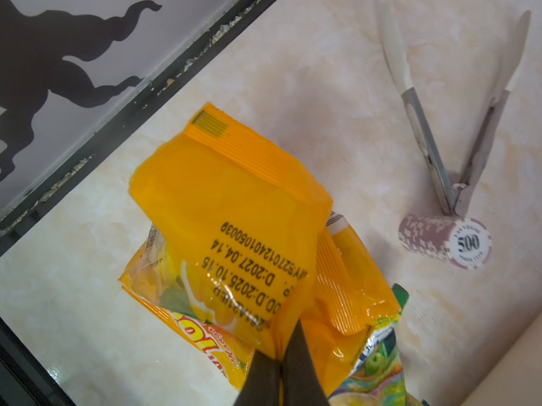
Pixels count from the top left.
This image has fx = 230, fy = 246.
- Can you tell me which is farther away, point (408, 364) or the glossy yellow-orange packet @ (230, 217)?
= point (408, 364)
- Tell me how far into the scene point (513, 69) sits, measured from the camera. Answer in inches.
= 9.7
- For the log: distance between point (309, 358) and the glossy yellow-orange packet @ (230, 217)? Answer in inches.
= 1.8
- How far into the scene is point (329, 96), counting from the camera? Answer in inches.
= 9.9
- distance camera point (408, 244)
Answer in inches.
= 9.4
